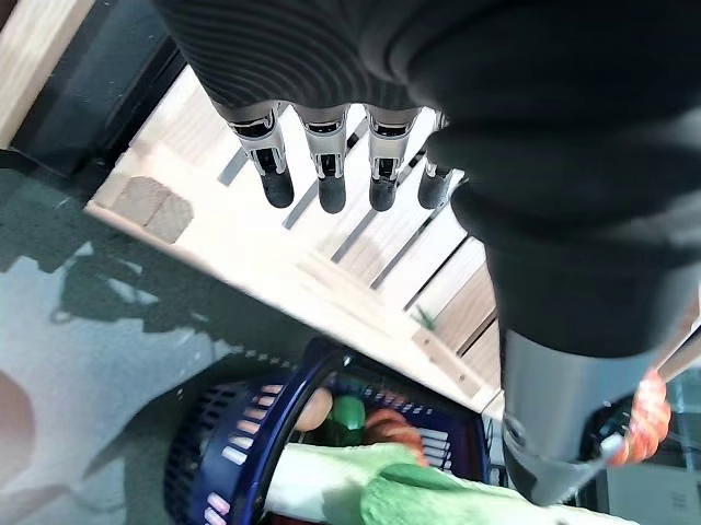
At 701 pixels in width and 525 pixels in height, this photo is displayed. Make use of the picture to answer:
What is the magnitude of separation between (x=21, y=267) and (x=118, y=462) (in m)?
0.341

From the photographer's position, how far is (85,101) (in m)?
0.220

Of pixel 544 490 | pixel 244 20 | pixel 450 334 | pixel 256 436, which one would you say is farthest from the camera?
pixel 450 334

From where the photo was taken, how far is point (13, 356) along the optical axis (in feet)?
1.610

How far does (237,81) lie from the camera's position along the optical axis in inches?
3.50

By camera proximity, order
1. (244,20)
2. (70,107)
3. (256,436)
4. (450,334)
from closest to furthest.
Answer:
(244,20) < (70,107) < (256,436) < (450,334)

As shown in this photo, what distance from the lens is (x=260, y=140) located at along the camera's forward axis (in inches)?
4.44

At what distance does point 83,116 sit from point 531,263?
287 mm

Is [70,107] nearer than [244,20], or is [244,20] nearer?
[244,20]

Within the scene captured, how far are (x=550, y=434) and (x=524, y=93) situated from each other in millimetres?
87

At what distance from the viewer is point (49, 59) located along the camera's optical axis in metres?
0.189

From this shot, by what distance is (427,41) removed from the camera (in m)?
0.056

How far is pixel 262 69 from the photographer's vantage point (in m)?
0.083

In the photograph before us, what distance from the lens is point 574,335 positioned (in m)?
0.073

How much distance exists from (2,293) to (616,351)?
27.55 inches

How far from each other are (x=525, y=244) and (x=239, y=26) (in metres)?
0.074

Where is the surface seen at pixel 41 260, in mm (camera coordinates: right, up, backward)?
(-480, 34, -518)

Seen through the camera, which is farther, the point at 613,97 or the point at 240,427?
the point at 240,427

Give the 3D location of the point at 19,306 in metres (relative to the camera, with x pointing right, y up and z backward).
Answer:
(-0.496, -0.035, -0.498)

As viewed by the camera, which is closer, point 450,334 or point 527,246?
point 527,246

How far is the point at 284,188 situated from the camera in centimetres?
15.1

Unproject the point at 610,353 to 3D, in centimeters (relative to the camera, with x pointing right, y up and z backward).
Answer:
(5.3, -1.5, -7.3)

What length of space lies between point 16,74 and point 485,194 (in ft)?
0.846
